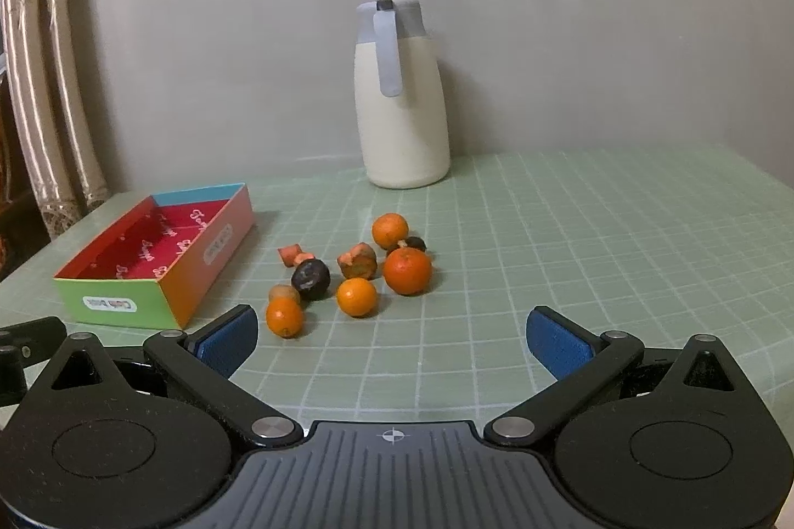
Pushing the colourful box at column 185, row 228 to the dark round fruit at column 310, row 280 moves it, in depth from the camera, closer
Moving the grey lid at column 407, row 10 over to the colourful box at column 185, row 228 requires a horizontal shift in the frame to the left.
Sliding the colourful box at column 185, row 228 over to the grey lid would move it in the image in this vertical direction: up.
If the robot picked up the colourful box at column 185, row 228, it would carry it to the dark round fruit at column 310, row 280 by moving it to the right in the frame.
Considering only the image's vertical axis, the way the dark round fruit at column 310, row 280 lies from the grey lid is down.
